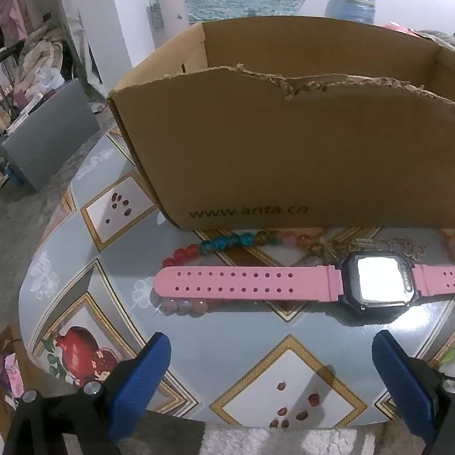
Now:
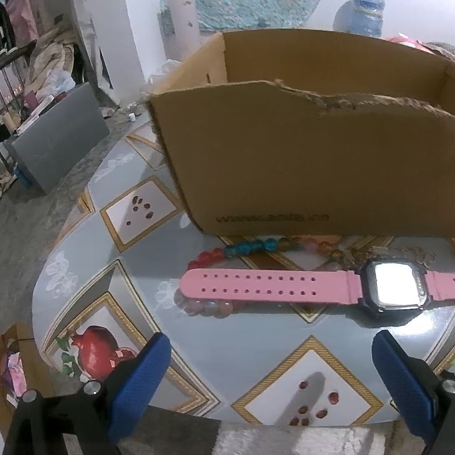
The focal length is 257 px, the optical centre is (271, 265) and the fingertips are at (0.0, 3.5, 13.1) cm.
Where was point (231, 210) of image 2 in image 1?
[204, 204]
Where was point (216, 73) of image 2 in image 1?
[193, 64]
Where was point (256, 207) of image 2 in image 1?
[229, 200]
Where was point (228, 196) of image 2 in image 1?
[198, 189]
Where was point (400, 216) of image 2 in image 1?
[385, 206]
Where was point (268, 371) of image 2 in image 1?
[246, 372]
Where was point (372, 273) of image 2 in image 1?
[354, 268]
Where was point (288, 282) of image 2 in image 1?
[264, 279]
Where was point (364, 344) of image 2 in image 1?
[346, 343]
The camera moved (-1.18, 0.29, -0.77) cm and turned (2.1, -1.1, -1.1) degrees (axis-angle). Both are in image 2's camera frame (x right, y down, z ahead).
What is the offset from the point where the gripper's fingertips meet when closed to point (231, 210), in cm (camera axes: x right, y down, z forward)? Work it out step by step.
Match in image 1: (204, 204)
Lens distortion: too large to triangulate
Estimated depth ≈ 16.0 cm
Right of the camera = (x - centre x) × depth / focal length = (231 - 271) × 16.0 / 257 = -2.5 cm
Down from the camera = (y - centre y) × depth / focal length = (210 - 265) × 16.0 / 257 = -3.4 cm
From the fingertips = (right, down, depth) - fingertips = (-2.5, -3.4, 16.0) - (0.0, 3.5, 13.1) = (-2.5, -6.9, 2.9) cm
Would the fingertips close on that exact spot? no
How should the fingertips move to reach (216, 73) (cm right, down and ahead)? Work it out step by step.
Match in image 1: (193, 64)
Lens distortion: too large to triangulate
Estimated depth ≈ 19.2 cm
Right of the camera ≈ -5.3 cm
Down from the camera ≈ -18.5 cm
From the fingertips = (right, down, depth) - fingertips = (-5.3, -18.5, 19.2) - (0.0, 3.5, 13.1) = (-5.3, -22.0, 6.1) cm
Would the fingertips close on that exact spot? no
